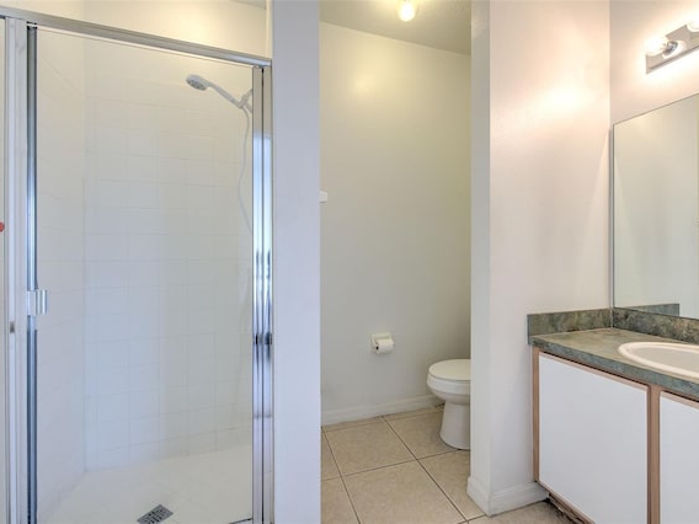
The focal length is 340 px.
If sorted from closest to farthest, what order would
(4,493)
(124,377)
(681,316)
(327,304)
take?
(4,493), (681,316), (124,377), (327,304)

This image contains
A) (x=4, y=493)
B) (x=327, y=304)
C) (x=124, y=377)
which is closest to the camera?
(x=4, y=493)

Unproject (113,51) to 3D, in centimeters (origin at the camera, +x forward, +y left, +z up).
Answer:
(147, 99, 89)

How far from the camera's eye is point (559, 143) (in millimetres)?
1609

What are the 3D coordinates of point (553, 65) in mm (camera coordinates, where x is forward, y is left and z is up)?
(1598, -961, 925)

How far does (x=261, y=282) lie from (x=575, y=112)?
1.67 metres

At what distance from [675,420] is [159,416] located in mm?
2155

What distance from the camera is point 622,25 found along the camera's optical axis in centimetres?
165

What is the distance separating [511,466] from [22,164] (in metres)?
2.29

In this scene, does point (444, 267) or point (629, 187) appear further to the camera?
point (444, 267)

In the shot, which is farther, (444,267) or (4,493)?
(444,267)

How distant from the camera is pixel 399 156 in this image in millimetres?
2479

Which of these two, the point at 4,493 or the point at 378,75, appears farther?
the point at 378,75

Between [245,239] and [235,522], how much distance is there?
3.63 feet

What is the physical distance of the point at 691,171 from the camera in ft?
4.74

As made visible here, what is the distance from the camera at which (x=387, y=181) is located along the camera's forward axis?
2453mm

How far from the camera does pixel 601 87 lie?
1696mm

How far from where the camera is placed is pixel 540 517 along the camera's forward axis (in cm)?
150

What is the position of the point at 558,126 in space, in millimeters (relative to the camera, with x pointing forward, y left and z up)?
(1605, -989, 644)

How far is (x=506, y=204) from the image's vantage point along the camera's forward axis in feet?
5.01

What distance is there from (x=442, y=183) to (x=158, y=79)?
1895 mm

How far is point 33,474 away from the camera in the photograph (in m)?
1.26

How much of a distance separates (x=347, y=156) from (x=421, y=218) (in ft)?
2.31
